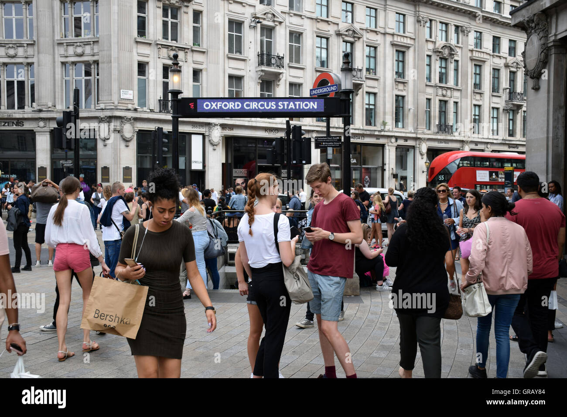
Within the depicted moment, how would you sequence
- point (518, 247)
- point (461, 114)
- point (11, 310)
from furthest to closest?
point (461, 114) → point (518, 247) → point (11, 310)

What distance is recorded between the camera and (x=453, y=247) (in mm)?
10492

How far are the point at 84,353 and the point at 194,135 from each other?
27393 mm

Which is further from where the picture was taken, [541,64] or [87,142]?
[87,142]

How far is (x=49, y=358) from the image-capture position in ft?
17.7

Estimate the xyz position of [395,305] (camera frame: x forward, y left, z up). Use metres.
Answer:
(4.05, -0.93, -0.80)

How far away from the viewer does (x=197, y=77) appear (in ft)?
106

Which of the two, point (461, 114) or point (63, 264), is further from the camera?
point (461, 114)

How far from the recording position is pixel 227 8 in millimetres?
32938

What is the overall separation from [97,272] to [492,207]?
311 inches

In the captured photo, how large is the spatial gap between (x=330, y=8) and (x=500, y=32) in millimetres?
19750

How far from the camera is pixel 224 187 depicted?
34.1 metres

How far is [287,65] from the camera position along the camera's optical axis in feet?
116

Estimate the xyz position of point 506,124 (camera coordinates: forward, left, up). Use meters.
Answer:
(48.00, -21.83, 8.17)

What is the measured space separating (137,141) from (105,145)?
1908 millimetres

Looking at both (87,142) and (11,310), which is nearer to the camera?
(11,310)

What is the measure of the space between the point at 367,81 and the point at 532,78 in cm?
2903

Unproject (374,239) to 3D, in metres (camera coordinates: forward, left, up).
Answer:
(16.52, -3.06, -1.04)

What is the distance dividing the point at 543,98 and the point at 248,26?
85.0 ft

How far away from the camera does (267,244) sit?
4.20 m

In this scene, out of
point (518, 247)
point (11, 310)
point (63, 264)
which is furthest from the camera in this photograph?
point (63, 264)

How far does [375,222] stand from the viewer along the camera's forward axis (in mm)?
15055

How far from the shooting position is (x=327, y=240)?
4535mm
